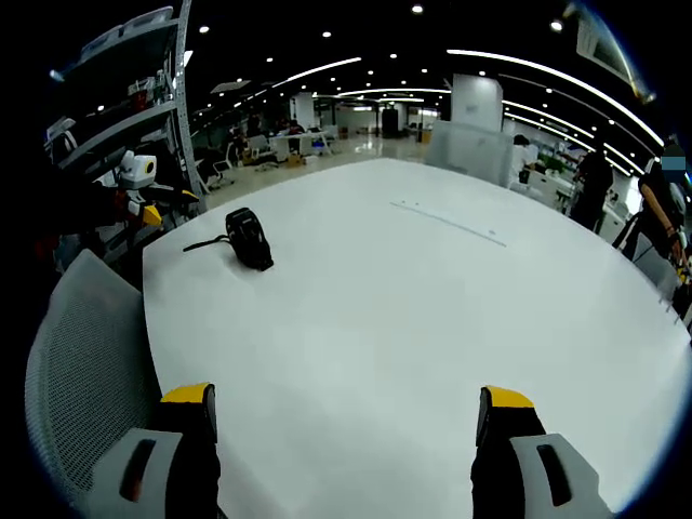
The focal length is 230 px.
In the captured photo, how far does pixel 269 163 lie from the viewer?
3.697 m

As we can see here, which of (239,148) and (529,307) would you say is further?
(239,148)

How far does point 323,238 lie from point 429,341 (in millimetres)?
261

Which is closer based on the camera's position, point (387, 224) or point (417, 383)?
point (417, 383)

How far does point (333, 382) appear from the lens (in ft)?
0.662

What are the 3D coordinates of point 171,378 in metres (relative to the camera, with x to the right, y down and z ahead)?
(-0.204, 0.119, 0.184)

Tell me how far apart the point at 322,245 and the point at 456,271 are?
0.743 ft

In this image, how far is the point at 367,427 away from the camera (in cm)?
16.5

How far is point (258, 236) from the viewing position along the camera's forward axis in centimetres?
33.5

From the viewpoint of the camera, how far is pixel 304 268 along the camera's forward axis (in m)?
0.341

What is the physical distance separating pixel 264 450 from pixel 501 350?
0.267 m

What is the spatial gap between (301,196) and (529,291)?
586 mm

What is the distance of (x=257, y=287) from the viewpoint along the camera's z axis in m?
0.309

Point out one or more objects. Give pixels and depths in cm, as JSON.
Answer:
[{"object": "tape measure", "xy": [248, 237], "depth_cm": 33.1}]

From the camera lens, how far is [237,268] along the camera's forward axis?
344 millimetres

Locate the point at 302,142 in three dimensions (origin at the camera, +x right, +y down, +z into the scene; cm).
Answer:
(-84.2, -238.0, 355.6)

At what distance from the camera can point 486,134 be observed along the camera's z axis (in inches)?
31.46

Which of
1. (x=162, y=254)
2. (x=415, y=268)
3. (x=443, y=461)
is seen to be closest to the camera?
(x=443, y=461)
